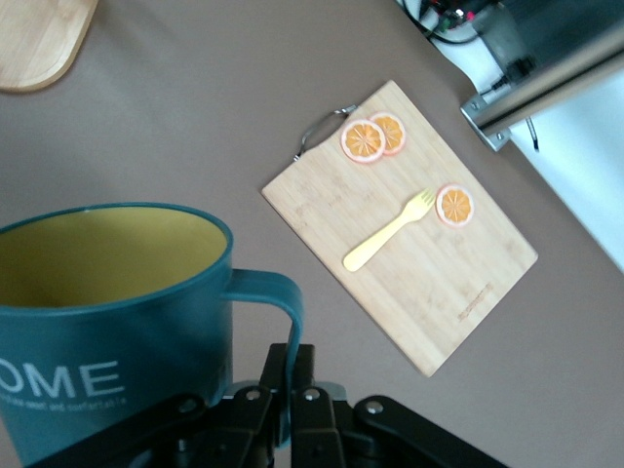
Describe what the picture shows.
A black gripper holds a teal mug with a yellow inside by its handle over a grey-brown surface, near a wooden cutting board with a yellow fork and three orange slices on it.
how far is it the point at x=300, y=303 to the cup located at x=108, y=312
[cm] A rough figure will do. Write numbers in words.
Six centimetres
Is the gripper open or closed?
The gripper is nearly closed, with its jaws around the mug's handle.
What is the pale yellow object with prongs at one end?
A fork
Depth reading at the cup located at x=108, y=312 in cm? A rough figure will do. Write numbers in words.
Ten centimetres
